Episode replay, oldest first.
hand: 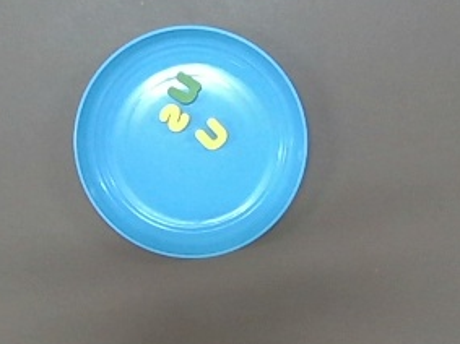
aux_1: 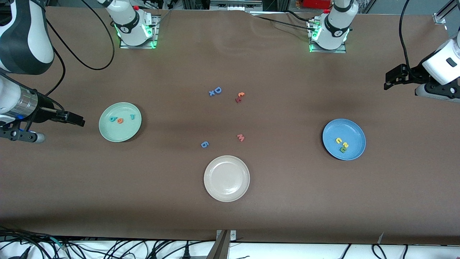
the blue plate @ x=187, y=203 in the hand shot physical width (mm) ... 197
